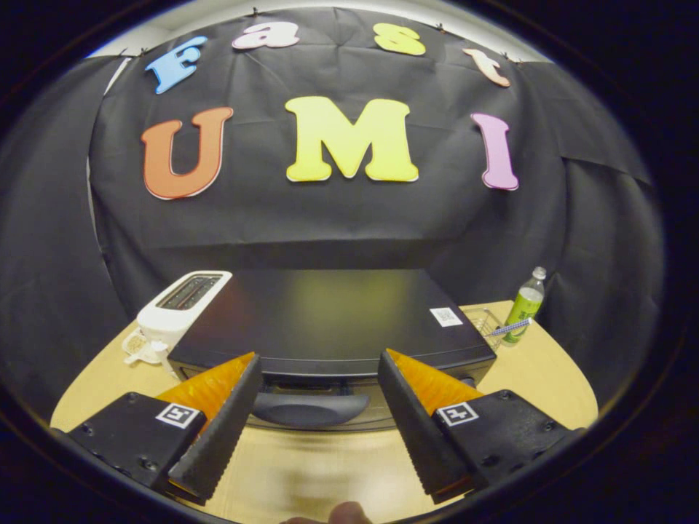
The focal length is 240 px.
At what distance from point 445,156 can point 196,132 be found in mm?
689

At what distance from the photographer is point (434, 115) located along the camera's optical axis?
1.772 feet

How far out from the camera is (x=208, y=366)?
146mm

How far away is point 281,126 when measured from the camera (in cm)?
50.0

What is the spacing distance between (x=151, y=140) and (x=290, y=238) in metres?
0.584

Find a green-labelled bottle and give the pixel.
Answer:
(524, 305)

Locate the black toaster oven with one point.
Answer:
[328, 320]

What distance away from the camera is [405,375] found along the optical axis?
4.33 inches

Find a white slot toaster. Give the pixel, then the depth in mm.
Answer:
[178,305], 272 mm

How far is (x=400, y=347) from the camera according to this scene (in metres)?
0.189

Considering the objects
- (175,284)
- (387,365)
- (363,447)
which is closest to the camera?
(387,365)

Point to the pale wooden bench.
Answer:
[314,466]

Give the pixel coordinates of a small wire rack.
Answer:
[483, 322]

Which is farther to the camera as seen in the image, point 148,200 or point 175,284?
point 148,200

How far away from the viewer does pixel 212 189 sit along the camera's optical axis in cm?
50.2

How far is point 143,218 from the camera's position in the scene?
19.00 inches

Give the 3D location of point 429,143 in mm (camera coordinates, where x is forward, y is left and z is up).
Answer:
(555, -231, 373)

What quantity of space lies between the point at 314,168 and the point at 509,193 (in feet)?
1.958

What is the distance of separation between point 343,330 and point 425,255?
0.461m

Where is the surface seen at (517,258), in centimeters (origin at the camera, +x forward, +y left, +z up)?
(67.5, -58.2, 2.0)

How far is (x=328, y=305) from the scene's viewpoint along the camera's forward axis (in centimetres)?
25.2

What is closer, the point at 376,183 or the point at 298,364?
the point at 298,364
